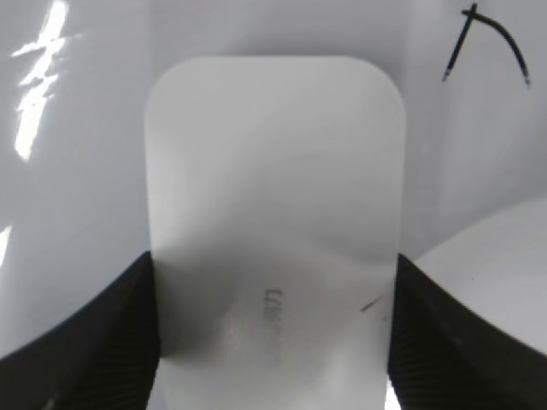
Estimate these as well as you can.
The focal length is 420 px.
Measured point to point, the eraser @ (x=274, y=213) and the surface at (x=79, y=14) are 7.9 cm apart.
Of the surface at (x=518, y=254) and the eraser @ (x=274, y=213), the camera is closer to the eraser @ (x=274, y=213).
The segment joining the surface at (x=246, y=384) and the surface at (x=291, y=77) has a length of 7.8 cm.
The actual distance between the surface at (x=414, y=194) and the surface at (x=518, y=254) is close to 3.7 cm.
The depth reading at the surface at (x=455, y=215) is 12.5 cm.
